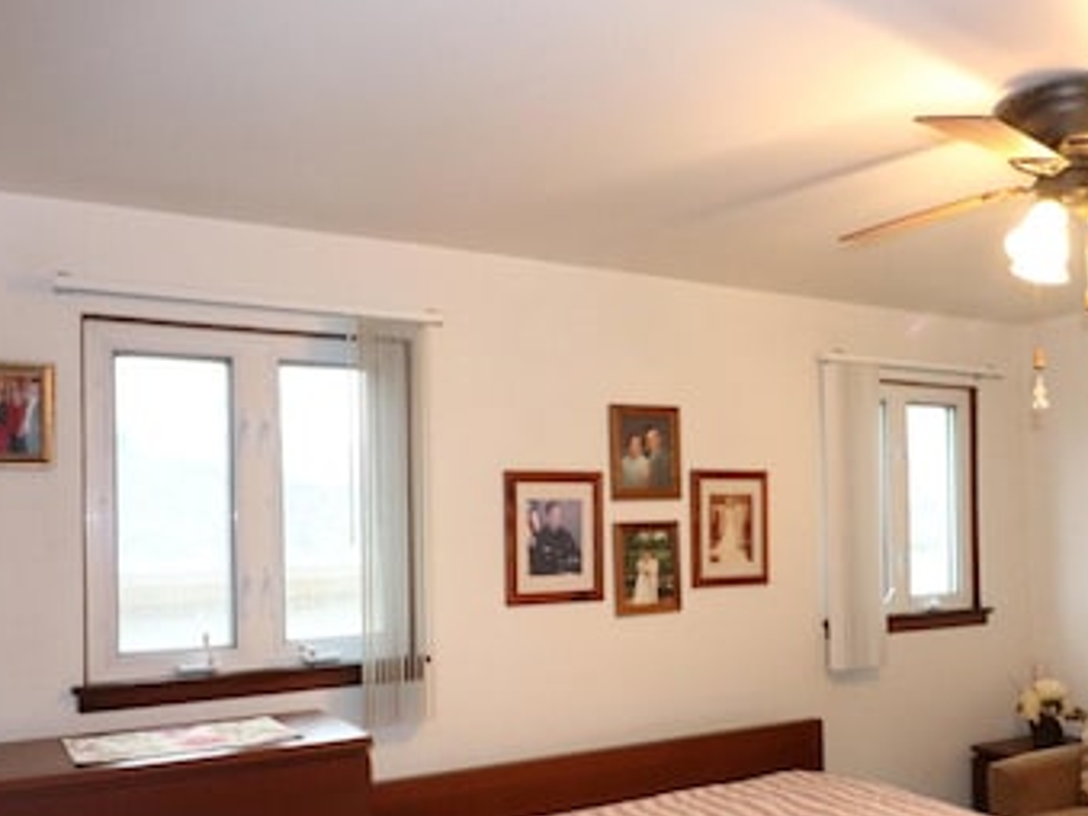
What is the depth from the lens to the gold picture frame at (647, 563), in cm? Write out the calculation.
Edges: (647, 522), (647, 615)
True size parallel to the image plane: about 32.6 cm
Apparent size = 615 - 522 = 93 px
Focal length: about 1090 px
Distance = focal length * true size / apparent size = 1090 * 32.6 / 93 = 382.1 cm
